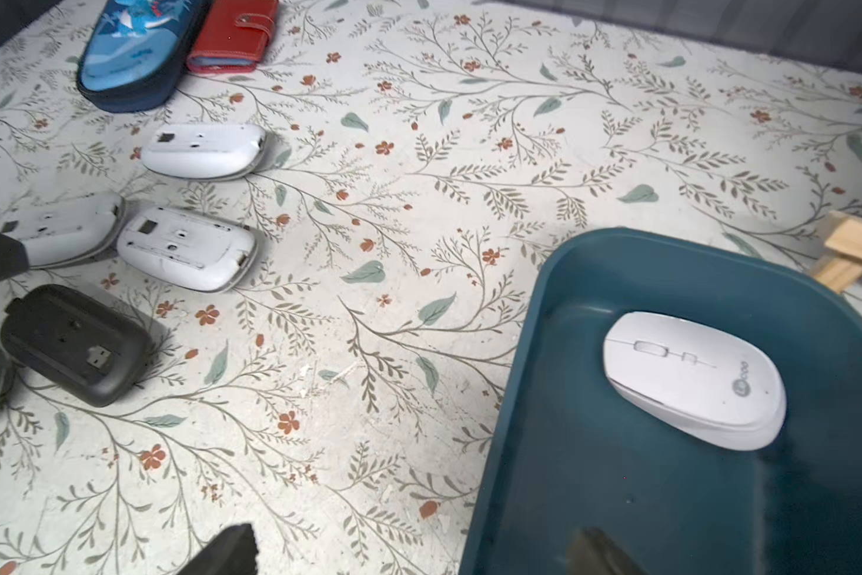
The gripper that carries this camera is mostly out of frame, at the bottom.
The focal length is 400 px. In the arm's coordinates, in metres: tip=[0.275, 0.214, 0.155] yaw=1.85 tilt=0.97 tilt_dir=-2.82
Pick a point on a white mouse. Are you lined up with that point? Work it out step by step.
White mouse: pixel (682, 368)
Going straight down, the gripper lands at: (435, 554)
Offset right in the image ≈ 0.140 m
Offset up in the image ≈ 0.087 m
Image right, in the arm's axes = (cos(yaw), sin(yaw)) = (cos(1.85), sin(1.85)) = (-0.276, 0.961)
Image up, in the arm's axes = (-sin(yaw), cos(yaw)) = (-0.961, -0.276)
Move = offset right × image right + offset up × image up = 0.140 × (-0.276, 0.961) + 0.087 × (-0.961, -0.276) = (-0.122, 0.111) m
Goal = tip + move = (0.275, 0.214) + (-0.122, 0.111) = (0.153, 0.325) m
Length of the move = √((-0.122)² + 0.111²) = 0.165 m
Lined up (within 0.02 m)? 0.165 ≥ 0.02, so no
